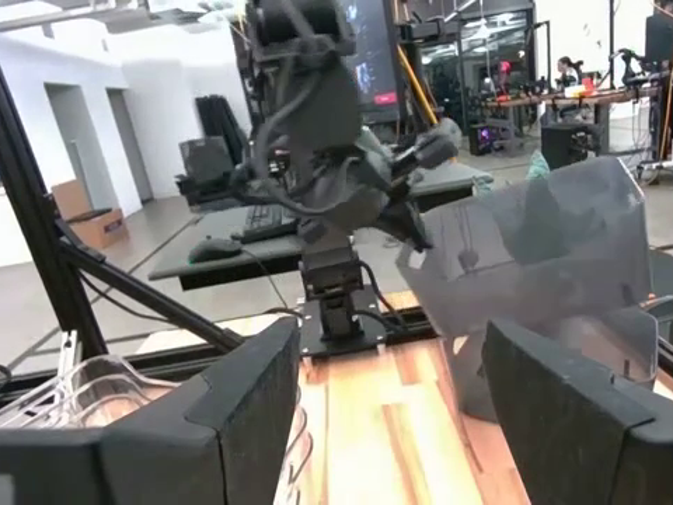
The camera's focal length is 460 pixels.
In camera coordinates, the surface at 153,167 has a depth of 5.55 m.
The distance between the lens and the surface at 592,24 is 4.44 m.
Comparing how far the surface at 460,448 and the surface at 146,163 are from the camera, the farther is the surface at 146,163.
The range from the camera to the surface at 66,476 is 0.04 m.
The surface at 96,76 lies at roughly 5.21 m from the camera.
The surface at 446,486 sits 0.41 m from the camera.
